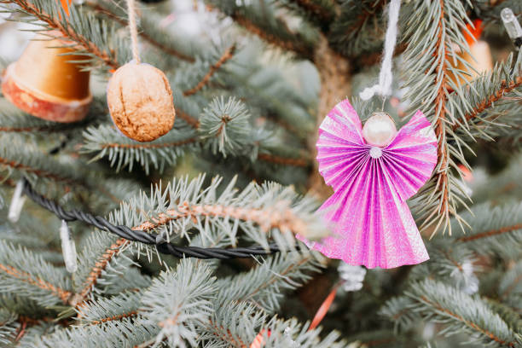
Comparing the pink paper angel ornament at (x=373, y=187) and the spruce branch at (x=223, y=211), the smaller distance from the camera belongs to the spruce branch.
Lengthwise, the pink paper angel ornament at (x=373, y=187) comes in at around 87 mm.
